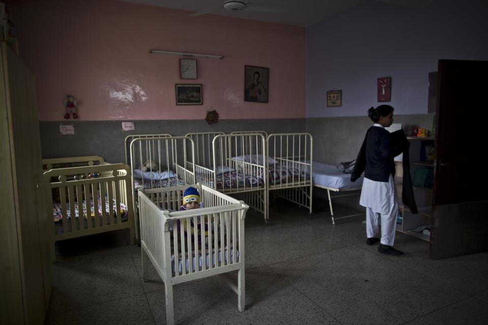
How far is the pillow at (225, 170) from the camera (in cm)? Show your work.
Edges: (215, 171), (235, 169)
True span ≈ 28.5 cm
Apparent span = √((235 - 215)² + (171 - 169)²) = 20 px
Focal length ≈ 330 px
Depth = focal length · true span / apparent span = 330 · 28.5 / 20 = 470.2 cm
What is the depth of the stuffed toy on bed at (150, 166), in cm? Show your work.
Edges: (141, 166), (159, 165)
True span ≈ 26.8 cm
Apparent span = √((159 - 141)² + (166 - 165)²) = 18 px
Depth = focal length · true span / apparent span = 330 · 26.8 / 18 = 491.3 cm
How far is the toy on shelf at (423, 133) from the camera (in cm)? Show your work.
Edges: (414, 131), (429, 134)
True span ≈ 18.4 cm
Apparent span = √((429 - 414)² + (134 - 131)²) = 15 px
Depth = focal length · true span / apparent span = 330 · 18.4 / 15 = 404.8 cm
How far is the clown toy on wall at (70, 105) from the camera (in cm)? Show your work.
Edges: (71, 94), (70, 119)
True span ≈ 32.8 cm
Apparent span = √((71 - 70)² + (119 - 94)²) = 25 px
Depth = focal length · true span / apparent span = 330 · 32.8 / 25 = 433.0 cm
